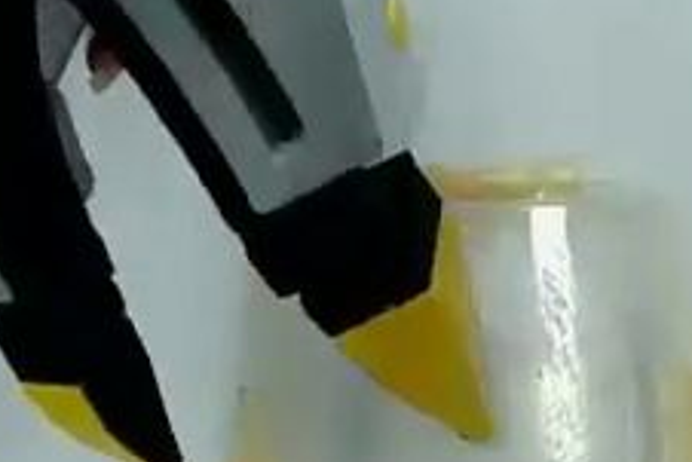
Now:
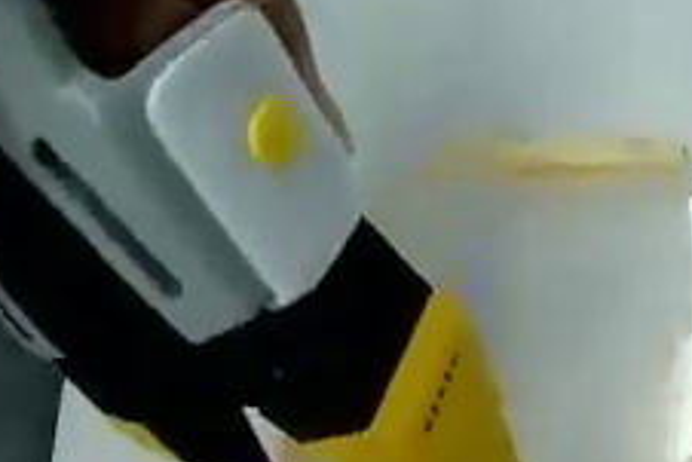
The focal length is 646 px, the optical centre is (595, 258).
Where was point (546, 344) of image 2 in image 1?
hidden
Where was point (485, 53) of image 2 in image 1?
hidden
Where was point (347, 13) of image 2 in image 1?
hidden
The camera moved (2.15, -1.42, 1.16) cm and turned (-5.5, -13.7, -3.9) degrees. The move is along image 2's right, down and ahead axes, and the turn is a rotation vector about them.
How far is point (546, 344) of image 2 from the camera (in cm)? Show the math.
Match in image 1: hidden, so can't triangulate
Depth ≈ 21.6 cm
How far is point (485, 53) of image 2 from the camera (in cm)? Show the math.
Match in image 1: hidden, so can't triangulate
Depth ≈ 26.9 cm
